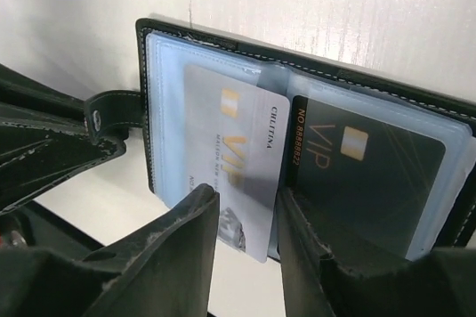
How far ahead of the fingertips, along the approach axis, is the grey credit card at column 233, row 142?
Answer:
Roughly 0.019 meters ahead of the tips.
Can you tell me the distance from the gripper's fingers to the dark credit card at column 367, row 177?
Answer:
Something like 0.050 meters.
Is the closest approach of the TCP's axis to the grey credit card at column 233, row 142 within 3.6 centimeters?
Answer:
yes
